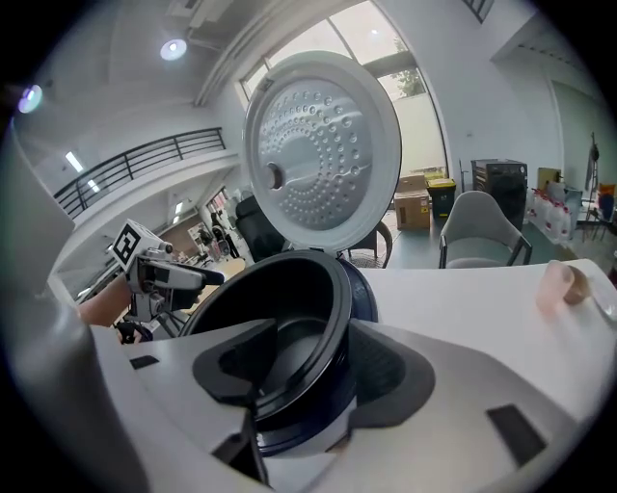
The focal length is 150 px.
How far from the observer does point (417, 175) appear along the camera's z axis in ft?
6.903

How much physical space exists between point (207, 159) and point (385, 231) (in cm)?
527.2

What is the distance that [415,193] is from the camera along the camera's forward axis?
2.089 meters

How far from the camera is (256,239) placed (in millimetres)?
1740

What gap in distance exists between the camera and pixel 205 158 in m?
3.494

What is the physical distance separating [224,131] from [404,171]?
5943 mm

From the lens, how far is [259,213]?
5.272 ft

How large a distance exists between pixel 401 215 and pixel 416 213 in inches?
10.40

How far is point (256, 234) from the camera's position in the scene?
170.8 cm

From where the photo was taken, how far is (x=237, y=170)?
187.90 inches

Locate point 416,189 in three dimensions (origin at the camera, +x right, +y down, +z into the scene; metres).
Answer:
(1.903, -1.106, 2.169)

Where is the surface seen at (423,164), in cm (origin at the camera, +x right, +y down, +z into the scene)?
(232.3, -178.7, 230.1)

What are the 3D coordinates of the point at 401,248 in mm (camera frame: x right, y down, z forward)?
(1373, -26, 2006)

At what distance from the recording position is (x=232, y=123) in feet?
11.859

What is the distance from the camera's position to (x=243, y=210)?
161.8cm
